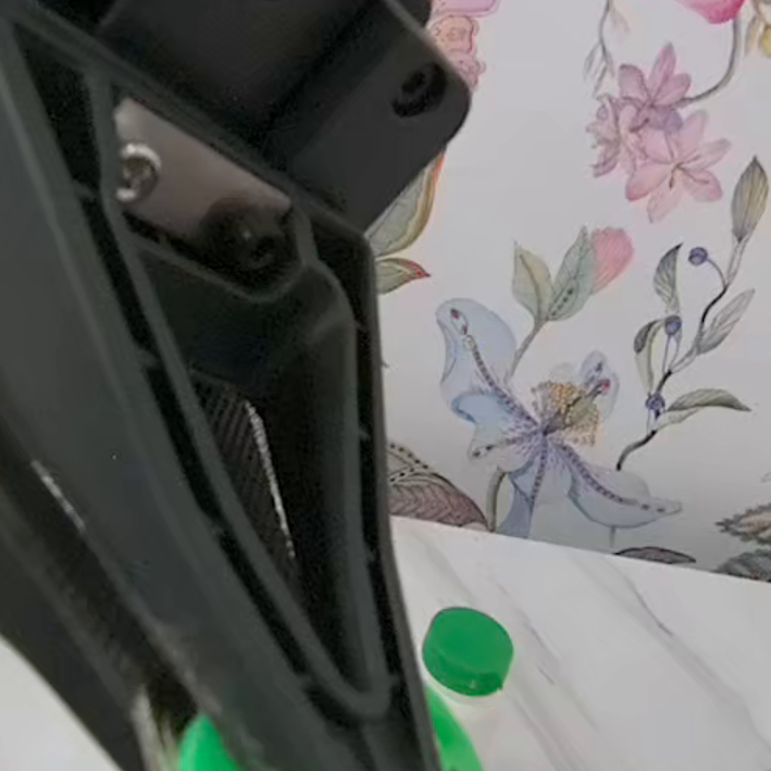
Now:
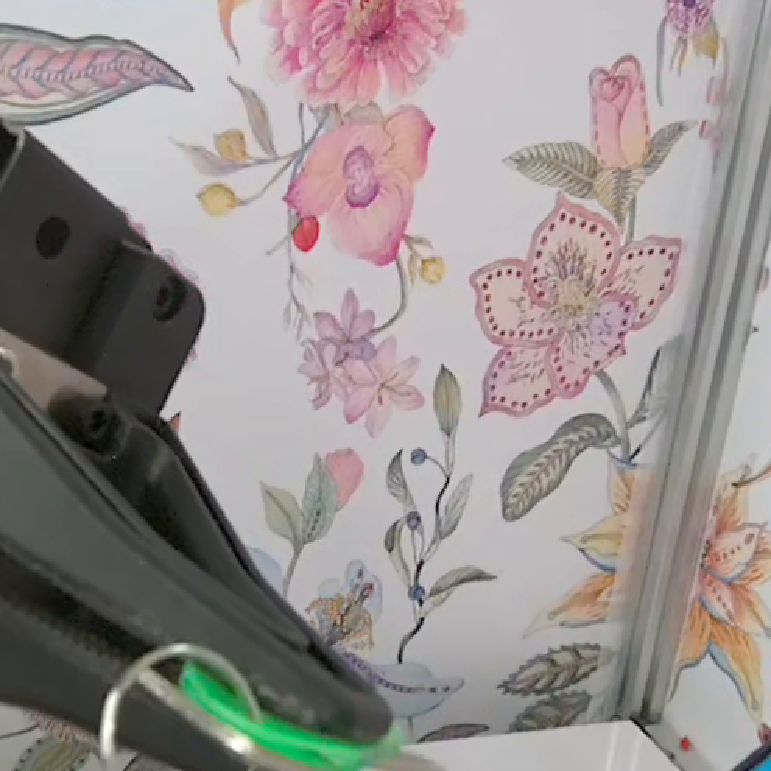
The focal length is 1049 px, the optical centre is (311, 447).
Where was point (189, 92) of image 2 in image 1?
out of view
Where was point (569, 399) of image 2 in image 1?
out of view
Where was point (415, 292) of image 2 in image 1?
[746, 62]
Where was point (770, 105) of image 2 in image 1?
out of view
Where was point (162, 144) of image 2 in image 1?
out of view
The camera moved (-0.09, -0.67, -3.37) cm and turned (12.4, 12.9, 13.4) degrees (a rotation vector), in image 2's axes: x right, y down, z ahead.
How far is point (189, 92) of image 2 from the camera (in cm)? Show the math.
Same point in image 1: out of view, so can't triangulate
Estimated depth ≈ 64.2 cm
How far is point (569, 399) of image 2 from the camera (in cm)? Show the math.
Same point in image 1: out of view, so can't triangulate
Estimated depth ≈ 78.6 cm
